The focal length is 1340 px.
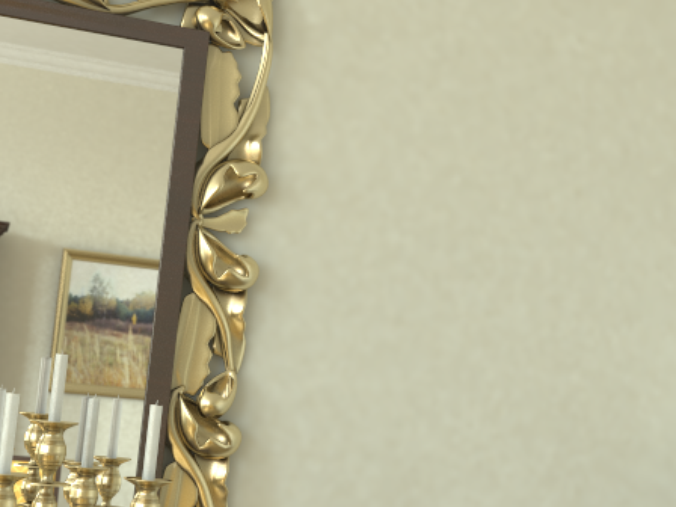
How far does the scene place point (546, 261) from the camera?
9.32ft

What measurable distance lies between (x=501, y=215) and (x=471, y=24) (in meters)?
0.41

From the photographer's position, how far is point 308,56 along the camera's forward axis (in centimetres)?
274

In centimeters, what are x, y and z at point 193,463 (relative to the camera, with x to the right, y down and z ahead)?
(-27, 40, 257)

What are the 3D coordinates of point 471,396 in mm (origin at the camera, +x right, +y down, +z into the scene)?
(278, 297, 2771)

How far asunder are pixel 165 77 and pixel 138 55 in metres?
0.06

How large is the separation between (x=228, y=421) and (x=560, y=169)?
0.90 meters

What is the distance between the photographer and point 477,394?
277cm

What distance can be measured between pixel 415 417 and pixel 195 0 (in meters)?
0.93

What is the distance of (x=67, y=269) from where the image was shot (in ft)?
8.32

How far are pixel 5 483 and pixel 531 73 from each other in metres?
1.41

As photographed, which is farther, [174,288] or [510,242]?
[510,242]

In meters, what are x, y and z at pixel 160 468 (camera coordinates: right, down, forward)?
(-0.33, 0.40, 2.54)

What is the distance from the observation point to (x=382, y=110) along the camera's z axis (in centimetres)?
277

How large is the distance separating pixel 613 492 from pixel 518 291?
49 cm

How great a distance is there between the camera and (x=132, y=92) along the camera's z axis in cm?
260

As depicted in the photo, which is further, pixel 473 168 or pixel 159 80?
pixel 473 168

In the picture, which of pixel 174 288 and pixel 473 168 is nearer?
pixel 174 288

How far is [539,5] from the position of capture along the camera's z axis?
2886 mm

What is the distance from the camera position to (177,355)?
8.49 feet

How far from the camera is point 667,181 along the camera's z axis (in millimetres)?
2930
